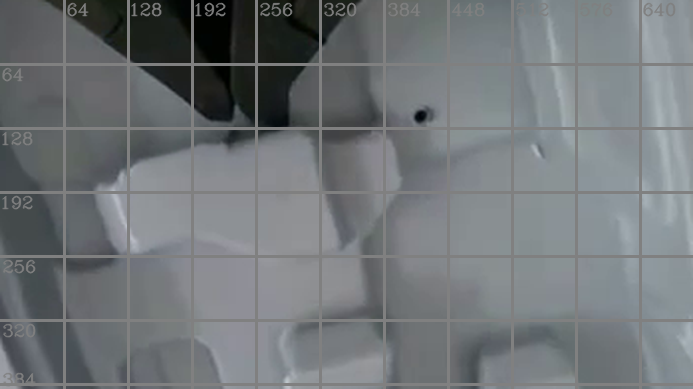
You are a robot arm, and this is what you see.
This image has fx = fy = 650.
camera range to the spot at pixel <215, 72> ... 8.3 centimetres
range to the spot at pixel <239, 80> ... 8.6 centimetres
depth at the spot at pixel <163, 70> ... 8.2 centimetres
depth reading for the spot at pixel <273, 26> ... 7.0 centimetres
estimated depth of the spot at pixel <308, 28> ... 7.1 centimetres
